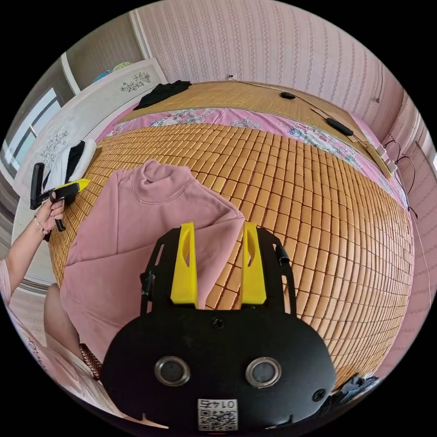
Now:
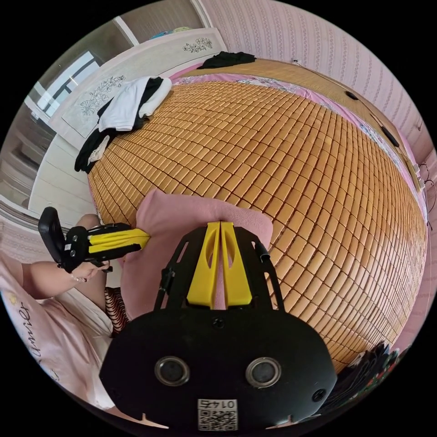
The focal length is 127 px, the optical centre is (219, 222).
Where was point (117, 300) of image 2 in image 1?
[90, 354]
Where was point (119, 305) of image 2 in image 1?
[92, 357]
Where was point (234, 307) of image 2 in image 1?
on the gripper
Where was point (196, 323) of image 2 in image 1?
on the gripper
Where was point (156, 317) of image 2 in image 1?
on the gripper
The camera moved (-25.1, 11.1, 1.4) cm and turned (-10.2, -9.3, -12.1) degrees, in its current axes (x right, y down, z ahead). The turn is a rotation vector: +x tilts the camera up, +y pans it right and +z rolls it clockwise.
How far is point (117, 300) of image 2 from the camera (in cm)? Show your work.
In image 1: (90, 354)
Lens distortion: too large to triangulate
Depth ≈ 31.6 cm
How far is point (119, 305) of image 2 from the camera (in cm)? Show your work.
In image 1: (92, 357)
Lens distortion: too large to triangulate
Depth ≈ 30.7 cm
